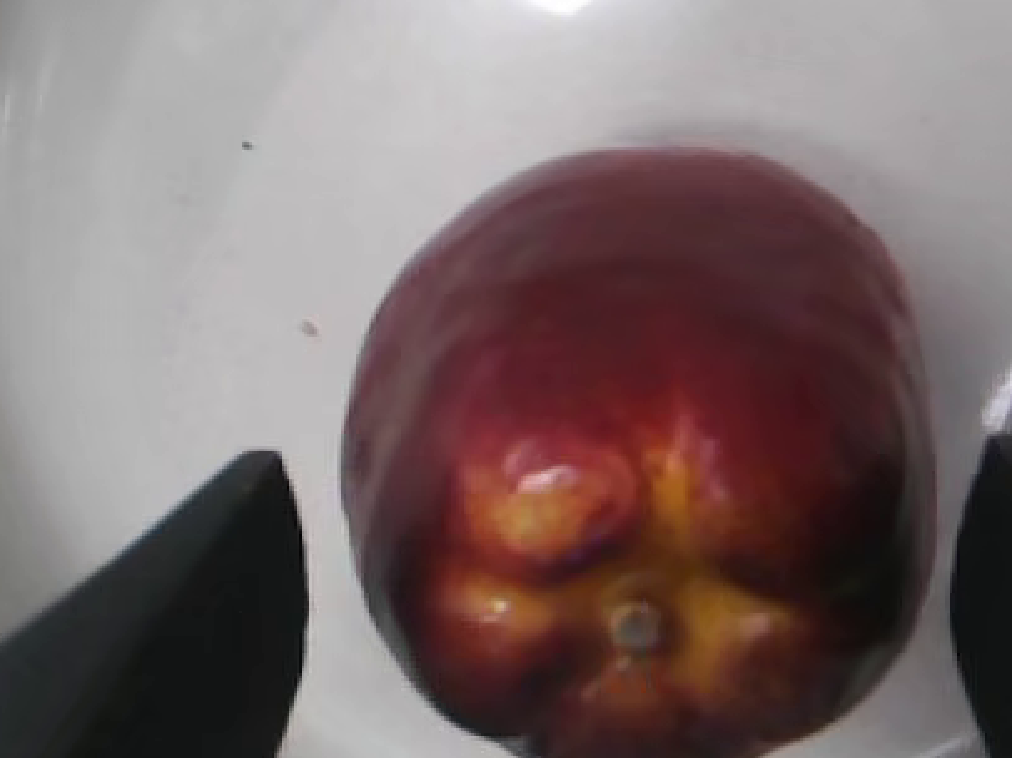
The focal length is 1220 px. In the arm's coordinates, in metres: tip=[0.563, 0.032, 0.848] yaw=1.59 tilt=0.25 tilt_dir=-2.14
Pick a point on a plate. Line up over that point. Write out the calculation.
Plate: pixel (68, 113)
Spot straight below the gripper: (634, 545)
Error right in the image: about -0.089 m
Error up in the image: about 0.033 m
Image right, in the arm's axes = (cos(yaw), sin(yaw)) = (cos(1.59), sin(1.59)) = (-0.019, 1.000)
Image up, in the arm's axes = (-sin(yaw), cos(yaw)) = (-1.000, -0.019)
Move = error right * image right + error up * image up = -0.089 * (-0.019, 1.000) + 0.033 * (-1.000, -0.019) = (-0.031, -0.090) m
Goal = tip + move = (0.563, 0.032) + (-0.031, -0.090) = (0.532, -0.058) m
Distance to move = sqrt((-0.031)^2 + (-0.090)^2) = 0.095 m
Lined up before the move (within 0.02 m)? 0.095 >= 0.02, so no
